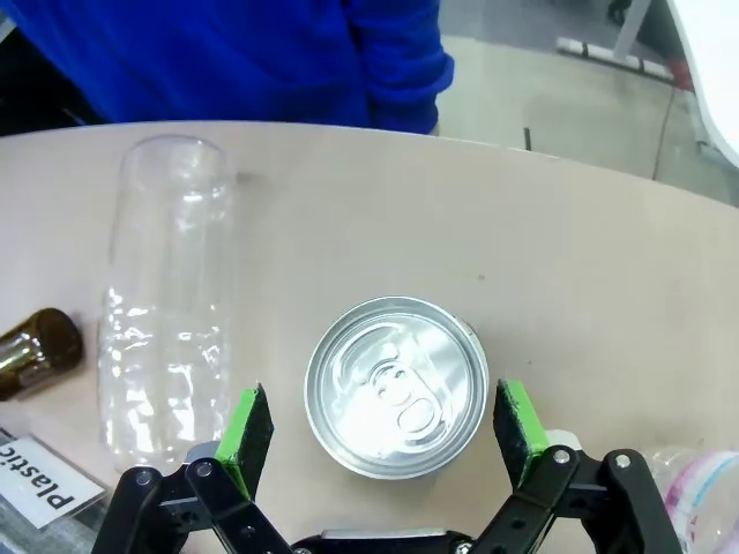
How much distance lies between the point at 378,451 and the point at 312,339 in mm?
147

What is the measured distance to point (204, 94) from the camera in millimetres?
316

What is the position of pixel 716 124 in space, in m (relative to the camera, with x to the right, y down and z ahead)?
(0.310, -0.145, 0.261)

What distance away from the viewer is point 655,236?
0.240 metres

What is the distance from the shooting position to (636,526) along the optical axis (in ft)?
0.215

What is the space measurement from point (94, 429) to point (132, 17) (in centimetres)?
32.7

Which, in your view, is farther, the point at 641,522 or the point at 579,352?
the point at 579,352

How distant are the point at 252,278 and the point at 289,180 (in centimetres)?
7.5

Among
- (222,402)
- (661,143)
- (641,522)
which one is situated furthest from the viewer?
(661,143)

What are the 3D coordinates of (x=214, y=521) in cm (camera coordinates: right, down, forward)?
(-3.4, 5.1, 7.6)

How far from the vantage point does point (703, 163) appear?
3.362 ft

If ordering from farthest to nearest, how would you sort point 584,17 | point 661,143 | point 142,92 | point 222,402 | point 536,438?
point 584,17, point 661,143, point 142,92, point 222,402, point 536,438

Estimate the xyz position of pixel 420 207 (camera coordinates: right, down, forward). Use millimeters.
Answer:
(33, -51, 269)

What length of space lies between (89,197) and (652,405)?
47.7 cm

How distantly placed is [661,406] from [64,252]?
48.7 cm

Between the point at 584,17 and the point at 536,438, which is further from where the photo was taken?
the point at 584,17

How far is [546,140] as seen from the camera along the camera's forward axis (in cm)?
111.8

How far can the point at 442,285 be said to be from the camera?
254mm

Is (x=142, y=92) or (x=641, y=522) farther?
(x=142, y=92)

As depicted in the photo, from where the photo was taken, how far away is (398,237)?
0.872ft

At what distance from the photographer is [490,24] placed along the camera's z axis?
125.6 centimetres

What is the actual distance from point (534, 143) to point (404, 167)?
1.018 m

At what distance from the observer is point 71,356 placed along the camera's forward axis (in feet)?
0.872
